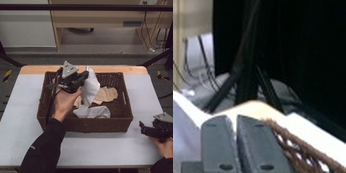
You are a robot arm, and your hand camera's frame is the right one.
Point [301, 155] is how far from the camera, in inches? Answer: 12.7
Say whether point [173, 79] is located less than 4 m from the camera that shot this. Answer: Yes
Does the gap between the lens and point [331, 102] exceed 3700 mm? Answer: No
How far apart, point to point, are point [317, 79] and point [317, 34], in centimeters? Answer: 19.5
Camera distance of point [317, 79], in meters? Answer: 1.571
